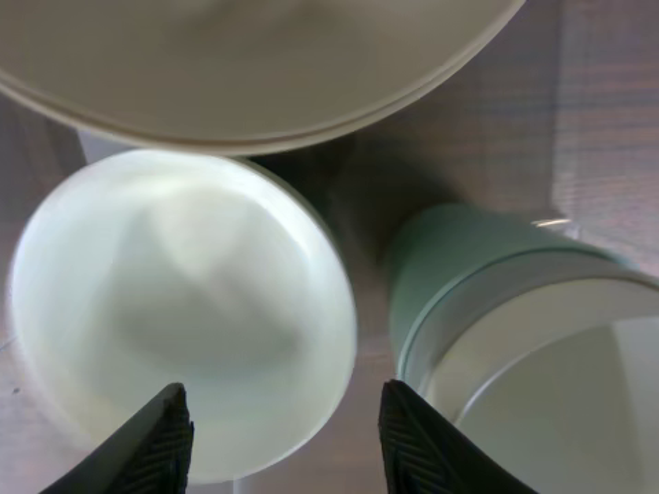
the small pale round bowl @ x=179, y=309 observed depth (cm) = 20.4
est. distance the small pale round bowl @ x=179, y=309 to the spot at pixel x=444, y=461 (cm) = 16.6
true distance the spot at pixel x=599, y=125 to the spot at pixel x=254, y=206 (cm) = 15.5
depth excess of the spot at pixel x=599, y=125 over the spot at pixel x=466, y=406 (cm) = 10.4
